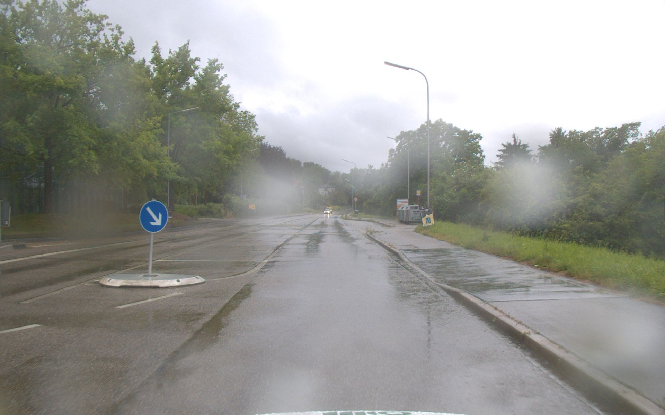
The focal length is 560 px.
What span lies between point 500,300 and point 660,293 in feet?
7.26

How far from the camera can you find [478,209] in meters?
45.3

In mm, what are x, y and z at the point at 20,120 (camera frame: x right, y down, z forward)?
(-15286, -3828, 26903)

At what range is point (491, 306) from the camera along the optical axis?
785 cm

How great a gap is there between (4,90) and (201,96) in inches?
972

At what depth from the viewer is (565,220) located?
27.1 meters

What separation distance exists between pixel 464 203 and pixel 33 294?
39.6 m

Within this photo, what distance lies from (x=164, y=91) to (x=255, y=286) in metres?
43.3

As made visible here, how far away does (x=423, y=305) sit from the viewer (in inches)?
336

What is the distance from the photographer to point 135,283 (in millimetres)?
10123

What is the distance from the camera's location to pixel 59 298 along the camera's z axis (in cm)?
946

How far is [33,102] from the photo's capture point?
27.4 metres

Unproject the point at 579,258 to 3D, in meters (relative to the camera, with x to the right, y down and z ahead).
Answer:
(4.93, 1.06, 11.43)

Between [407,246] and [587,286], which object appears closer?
[587,286]

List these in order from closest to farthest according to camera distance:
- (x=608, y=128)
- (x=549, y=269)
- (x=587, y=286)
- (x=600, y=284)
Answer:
1. (x=600, y=284)
2. (x=587, y=286)
3. (x=549, y=269)
4. (x=608, y=128)

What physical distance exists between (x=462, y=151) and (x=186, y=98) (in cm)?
3449

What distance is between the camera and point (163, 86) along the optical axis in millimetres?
49779

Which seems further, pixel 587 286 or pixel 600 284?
pixel 587 286

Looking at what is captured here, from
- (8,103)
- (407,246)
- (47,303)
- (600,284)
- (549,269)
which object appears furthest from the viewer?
(8,103)

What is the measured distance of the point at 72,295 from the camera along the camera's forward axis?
9364 mm

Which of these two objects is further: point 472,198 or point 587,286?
point 472,198

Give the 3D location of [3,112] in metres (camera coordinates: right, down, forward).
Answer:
(-15.20, -3.98, 25.42)

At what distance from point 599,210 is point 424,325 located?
73.4 ft
